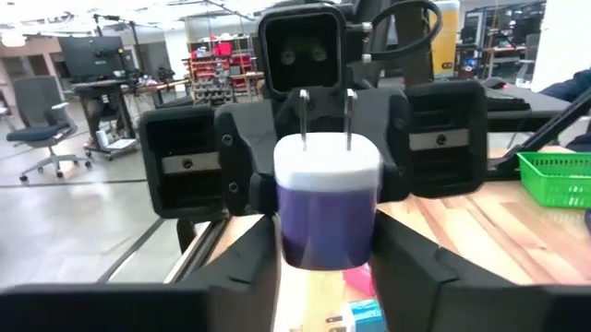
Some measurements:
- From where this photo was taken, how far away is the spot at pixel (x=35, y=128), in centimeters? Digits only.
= 309.4
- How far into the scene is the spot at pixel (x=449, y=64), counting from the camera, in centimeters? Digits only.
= 88.9
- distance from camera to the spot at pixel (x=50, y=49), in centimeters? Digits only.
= 401.7
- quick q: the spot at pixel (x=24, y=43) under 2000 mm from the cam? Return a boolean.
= false
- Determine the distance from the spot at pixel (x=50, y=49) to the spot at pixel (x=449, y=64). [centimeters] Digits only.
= 511.0
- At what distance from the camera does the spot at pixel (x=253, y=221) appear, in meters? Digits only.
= 0.505
